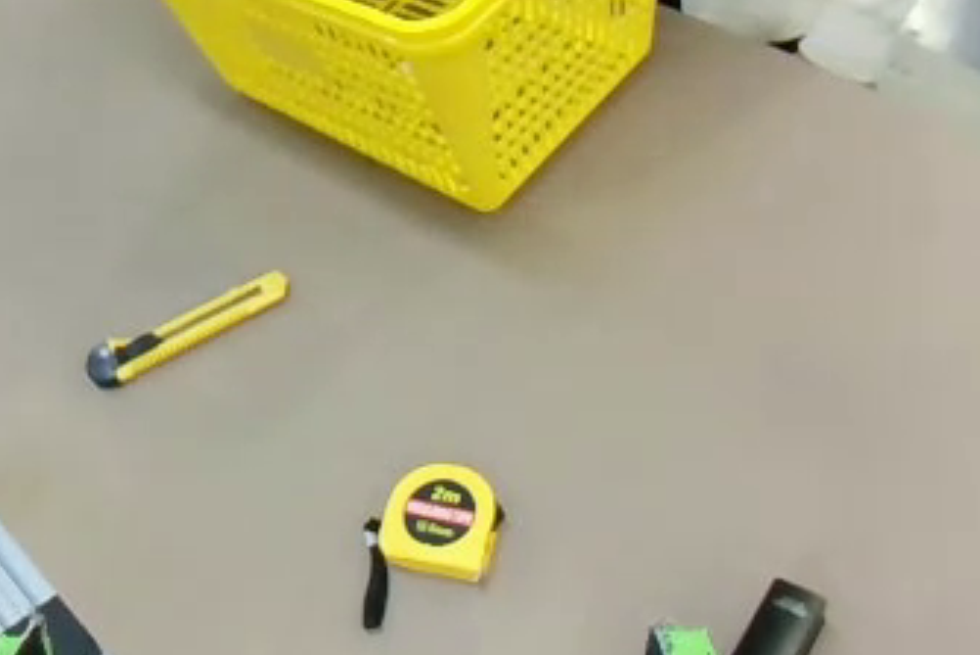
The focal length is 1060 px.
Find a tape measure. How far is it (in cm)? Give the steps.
Pixel: (438, 530)
Edges: (370, 560), (498, 501)
Apparent span = √((498 − 370)² + (560 − 501)²) = 141 px
Real span ≈ 7.6 cm
Distance = focal length × real span / apparent span = 1060 × 7.6 / 141 = 57.1 cm
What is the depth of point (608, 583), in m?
0.519
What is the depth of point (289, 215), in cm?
73.9
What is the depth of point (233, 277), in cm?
72.0
